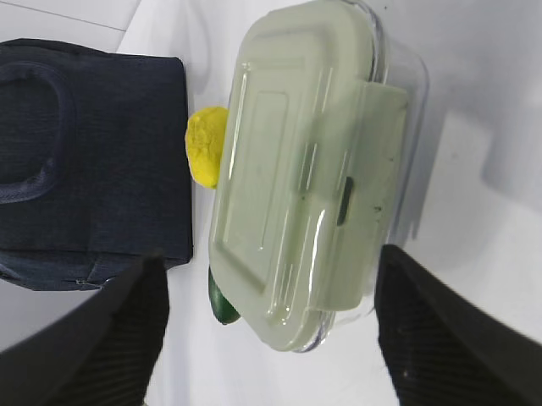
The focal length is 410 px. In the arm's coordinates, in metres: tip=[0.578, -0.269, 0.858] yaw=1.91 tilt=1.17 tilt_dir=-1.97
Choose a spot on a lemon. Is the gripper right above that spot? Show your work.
Lemon: at (205, 146)
Spot straight below the gripper: (453, 277)
Gap right in the image ≈ -0.163 m
Gap up in the image ≈ 0.097 m
Image right, in the arm's axes = (cos(yaw), sin(yaw)) = (cos(1.91), sin(1.91)) = (-0.333, 0.943)
Image up, in the arm's axes = (-sin(yaw), cos(yaw)) = (-0.943, -0.333)
Move = gap right × image right + gap up × image up = -0.163 × (-0.333, 0.943) + 0.097 × (-0.943, -0.333) = (-0.037, -0.186) m
Target = tip + move = (0.578, -0.269) + (-0.037, -0.186) = (0.541, -0.455) m
Length of the move = √((-0.037)² + (-0.186)²) = 0.190 m
Lined up (within 0.02 m)? 0.190 ≥ 0.02, so no
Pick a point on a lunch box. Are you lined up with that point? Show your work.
Lunch box: at (305, 169)
Spot straight below the gripper: (453, 277)
Gap right in the image ≈ -0.012 m
Gap up in the image ≈ 0.038 m
Image right, in the arm's axes = (cos(yaw), sin(yaw)) = (cos(1.91), sin(1.91)) = (-0.333, 0.943)
Image up, in the arm's axes = (-sin(yaw), cos(yaw)) = (-0.943, -0.333)
Move = gap right × image right + gap up × image up = -0.012 × (-0.333, 0.943) + 0.038 × (-0.943, -0.333) = (-0.032, -0.024) m
Target = tip + move = (0.578, -0.269) + (-0.032, -0.024) = (0.546, -0.293) m
Length of the move = √((-0.032)² + (-0.024)²) = 0.040 m
Lined up (within 0.02 m)? 0.040 ≥ 0.02, so no
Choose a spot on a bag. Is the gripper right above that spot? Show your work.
Bag: at (94, 152)
Spot straight below the gripper: (453, 277)
Gap right in the image ≈ -0.275 m
Gap up in the image ≈ 0.115 m
Image right, in the arm's axes = (cos(yaw), sin(yaw)) = (cos(1.91), sin(1.91)) = (-0.333, 0.943)
Image up, in the arm's axes = (-sin(yaw), cos(yaw)) = (-0.943, -0.333)
Move = gap right × image right + gap up × image up = -0.275 × (-0.333, 0.943) + 0.115 × (-0.943, -0.333) = (-0.017, -0.298) m
Target = tip + move = (0.578, -0.269) + (-0.017, -0.298) = (0.561, -0.567) m
Length of the move = √((-0.017)² + (-0.298)²) = 0.298 m
Lined up (within 0.02 m)? 0.298 ≥ 0.02, so no
